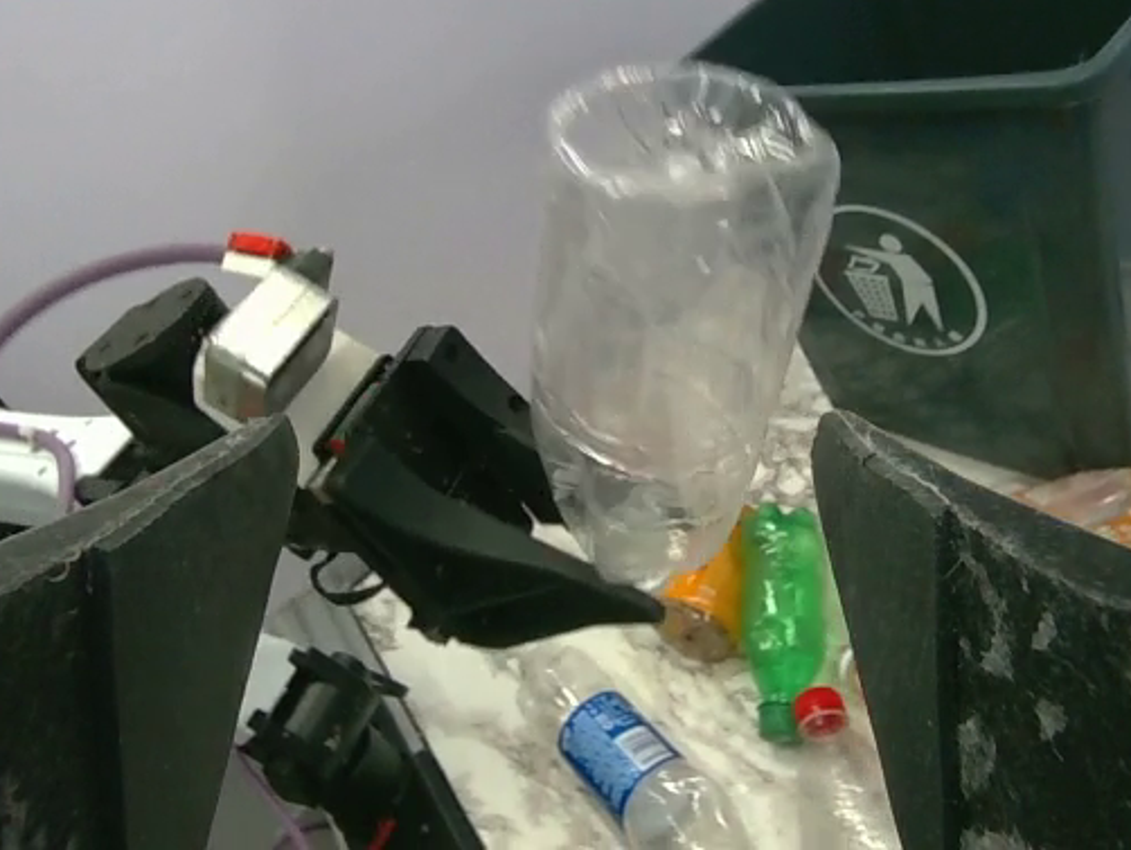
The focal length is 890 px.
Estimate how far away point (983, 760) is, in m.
0.09
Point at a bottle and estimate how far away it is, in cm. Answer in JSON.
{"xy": [665, 806], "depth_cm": 52.5}
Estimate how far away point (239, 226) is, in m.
0.79
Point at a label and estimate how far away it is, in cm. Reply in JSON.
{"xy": [611, 747], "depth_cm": 56.1}
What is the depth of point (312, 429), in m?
0.30
